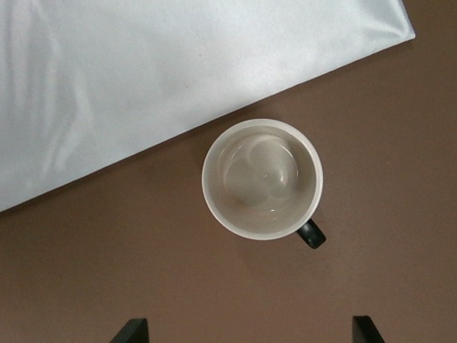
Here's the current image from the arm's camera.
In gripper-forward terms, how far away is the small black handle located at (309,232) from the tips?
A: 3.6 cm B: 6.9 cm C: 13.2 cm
C: 13.2 cm
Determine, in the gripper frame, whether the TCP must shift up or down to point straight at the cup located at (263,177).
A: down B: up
B: up
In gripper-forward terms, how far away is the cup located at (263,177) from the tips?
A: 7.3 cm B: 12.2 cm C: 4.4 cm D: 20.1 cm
D: 20.1 cm
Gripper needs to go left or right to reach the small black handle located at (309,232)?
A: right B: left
A: right
